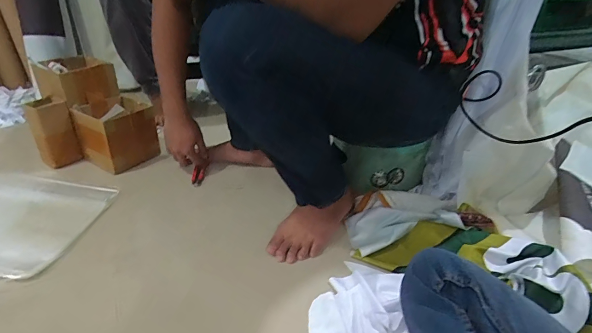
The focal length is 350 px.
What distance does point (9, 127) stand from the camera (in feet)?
3.71

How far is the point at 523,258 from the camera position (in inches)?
26.02

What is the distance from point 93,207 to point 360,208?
624 mm

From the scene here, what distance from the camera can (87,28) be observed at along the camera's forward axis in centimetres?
127.8

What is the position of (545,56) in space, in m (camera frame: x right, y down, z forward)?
(0.989, -0.436, 1.396)

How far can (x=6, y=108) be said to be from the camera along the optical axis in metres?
1.17

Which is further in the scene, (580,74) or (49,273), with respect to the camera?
(580,74)

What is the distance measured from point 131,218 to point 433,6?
732mm

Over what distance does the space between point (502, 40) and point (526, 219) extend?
1.383 ft

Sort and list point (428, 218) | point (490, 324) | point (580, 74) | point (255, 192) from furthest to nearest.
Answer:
point (580, 74) > point (255, 192) > point (428, 218) > point (490, 324)

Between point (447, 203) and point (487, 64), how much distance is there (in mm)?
321

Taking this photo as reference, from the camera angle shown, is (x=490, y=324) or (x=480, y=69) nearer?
(x=490, y=324)

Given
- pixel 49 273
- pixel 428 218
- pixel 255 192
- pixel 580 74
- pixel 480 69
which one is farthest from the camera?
pixel 580 74

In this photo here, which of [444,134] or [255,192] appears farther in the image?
[255,192]

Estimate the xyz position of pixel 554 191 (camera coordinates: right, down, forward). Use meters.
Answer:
(0.628, 0.060, 0.853)

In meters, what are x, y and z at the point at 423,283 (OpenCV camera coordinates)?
(0.178, 0.164, 0.493)

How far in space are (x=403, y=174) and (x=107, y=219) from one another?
0.68 m

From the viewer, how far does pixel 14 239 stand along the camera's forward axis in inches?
28.38

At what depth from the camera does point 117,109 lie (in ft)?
2.93

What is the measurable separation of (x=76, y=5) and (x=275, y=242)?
1143mm

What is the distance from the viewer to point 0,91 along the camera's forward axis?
121.2cm

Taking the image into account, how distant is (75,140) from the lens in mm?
930

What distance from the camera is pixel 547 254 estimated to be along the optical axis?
2.123 ft
